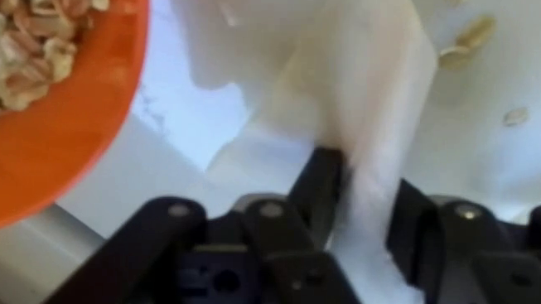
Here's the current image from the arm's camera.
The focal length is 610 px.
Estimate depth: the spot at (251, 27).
14.6 centimetres
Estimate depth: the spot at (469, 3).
14.4 centimetres
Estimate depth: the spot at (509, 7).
14.5 centimetres
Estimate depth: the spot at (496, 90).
15.9 centimetres
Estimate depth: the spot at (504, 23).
14.7 centimetres
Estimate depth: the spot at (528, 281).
10.0 centimetres
